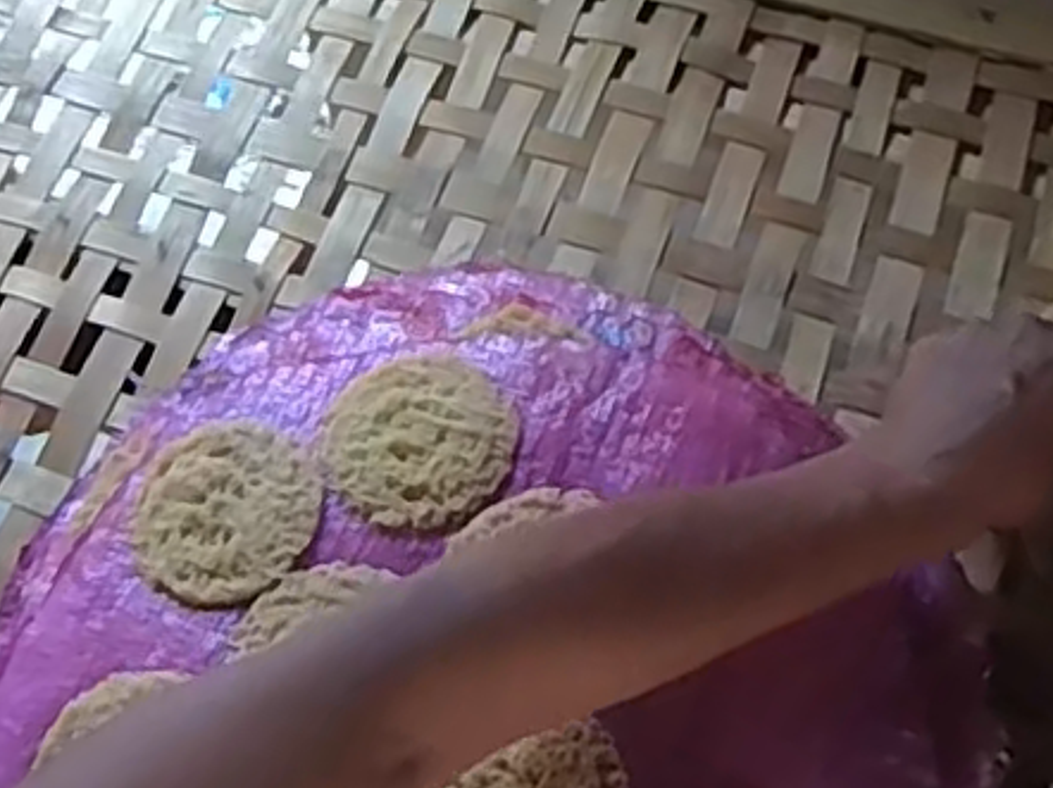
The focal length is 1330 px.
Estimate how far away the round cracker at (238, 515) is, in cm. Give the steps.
Edge pixels: (130, 518), (321, 516)
Actual size ≈ 7.7 cm
Size in the image = √((321 - 130)² + (518 - 516)²) = 191 px
Depth = focal length · actual size / size in the image = 1330 · 7.7 / 191 = 53.6 cm
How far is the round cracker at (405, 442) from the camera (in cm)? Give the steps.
Edge pixels: (316, 439), (519, 439)
Actual size ≈ 8.4 cm
Size in the image = 519 - 316 = 203 px
Depth = focal length · actual size / size in the image = 1330 · 8.4 / 203 = 55.0 cm
